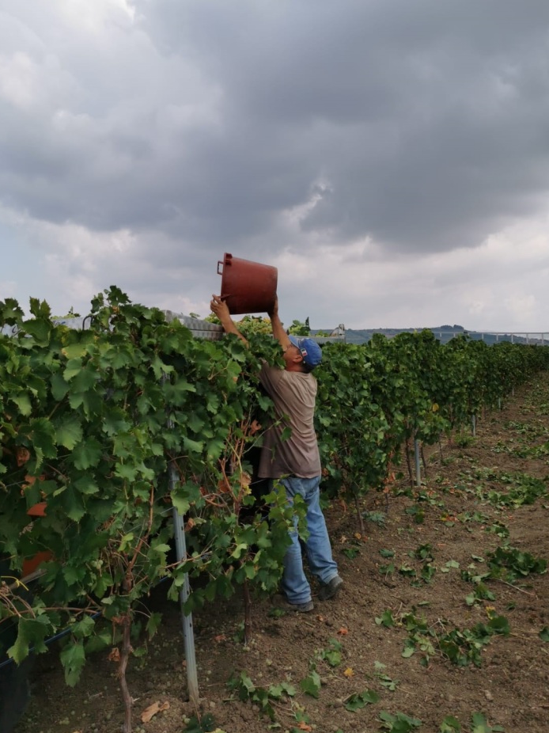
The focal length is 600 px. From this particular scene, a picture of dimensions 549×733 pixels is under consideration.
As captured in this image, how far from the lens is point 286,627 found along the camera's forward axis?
4436mm

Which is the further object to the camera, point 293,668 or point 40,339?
point 293,668

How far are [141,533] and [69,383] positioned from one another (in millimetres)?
1049

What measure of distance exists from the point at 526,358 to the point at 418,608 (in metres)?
25.9

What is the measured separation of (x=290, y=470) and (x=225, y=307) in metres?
1.34

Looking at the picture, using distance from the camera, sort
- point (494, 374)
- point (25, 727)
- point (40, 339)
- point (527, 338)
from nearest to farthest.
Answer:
point (40, 339) → point (25, 727) → point (494, 374) → point (527, 338)

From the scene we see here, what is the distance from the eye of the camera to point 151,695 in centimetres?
357

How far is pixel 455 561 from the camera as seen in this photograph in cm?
585

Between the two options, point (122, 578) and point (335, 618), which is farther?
point (335, 618)

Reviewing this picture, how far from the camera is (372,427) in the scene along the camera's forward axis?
6347mm

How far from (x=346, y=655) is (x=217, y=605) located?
3.54 ft

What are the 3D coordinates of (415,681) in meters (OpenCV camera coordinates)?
(0.91, 2.04, 3.89)

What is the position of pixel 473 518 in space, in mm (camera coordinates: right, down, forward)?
(2397, 1833, 7183)

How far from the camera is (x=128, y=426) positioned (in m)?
2.78

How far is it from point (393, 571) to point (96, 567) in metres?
3.50

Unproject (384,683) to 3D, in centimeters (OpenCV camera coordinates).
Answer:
(70, 203, 386)

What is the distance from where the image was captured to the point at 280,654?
4.10m

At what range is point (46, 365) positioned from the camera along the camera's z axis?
2.53m

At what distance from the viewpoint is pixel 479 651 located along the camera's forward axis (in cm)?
419

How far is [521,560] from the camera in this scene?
5.57 m

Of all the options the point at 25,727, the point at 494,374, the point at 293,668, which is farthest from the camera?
the point at 494,374

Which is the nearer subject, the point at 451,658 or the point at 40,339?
the point at 40,339

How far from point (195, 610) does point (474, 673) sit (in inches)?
80.5
